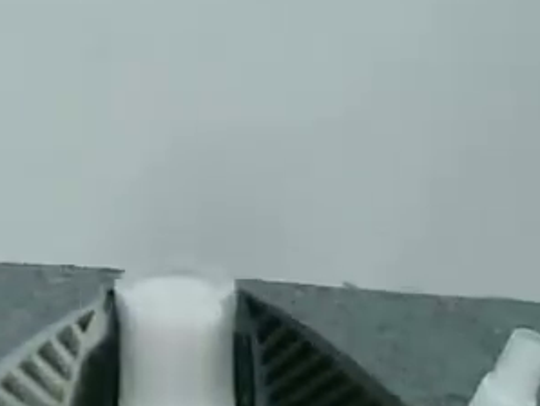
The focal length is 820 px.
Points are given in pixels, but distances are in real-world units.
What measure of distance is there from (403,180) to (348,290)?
3.76 inches

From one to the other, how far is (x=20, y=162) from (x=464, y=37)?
0.285 meters

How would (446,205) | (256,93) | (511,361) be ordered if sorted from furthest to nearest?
(446,205) → (256,93) → (511,361)

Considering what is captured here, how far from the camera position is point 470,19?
1.636 ft

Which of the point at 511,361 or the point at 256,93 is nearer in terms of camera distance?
the point at 511,361

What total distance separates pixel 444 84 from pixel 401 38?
45mm

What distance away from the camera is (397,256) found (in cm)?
59.7

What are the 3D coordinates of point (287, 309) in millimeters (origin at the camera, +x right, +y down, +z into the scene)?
(12, 73, 566)

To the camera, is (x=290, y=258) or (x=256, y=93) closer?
(x=256, y=93)

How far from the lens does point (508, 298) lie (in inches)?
25.06

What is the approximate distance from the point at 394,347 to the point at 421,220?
0.091 m

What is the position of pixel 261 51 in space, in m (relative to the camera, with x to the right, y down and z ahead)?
(-0.005, -0.091, 0.489)

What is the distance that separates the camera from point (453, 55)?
511 mm

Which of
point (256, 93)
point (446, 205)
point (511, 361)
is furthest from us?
point (446, 205)

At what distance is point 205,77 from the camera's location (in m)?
0.492

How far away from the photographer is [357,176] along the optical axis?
55.2 centimetres

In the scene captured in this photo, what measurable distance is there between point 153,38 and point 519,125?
248 millimetres

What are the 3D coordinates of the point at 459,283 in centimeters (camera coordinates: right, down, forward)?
(14.1, 6.0, 62.0)

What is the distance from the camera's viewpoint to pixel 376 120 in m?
0.529

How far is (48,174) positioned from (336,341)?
218 millimetres

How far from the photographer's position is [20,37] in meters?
0.459

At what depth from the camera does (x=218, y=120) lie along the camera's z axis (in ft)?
1.673
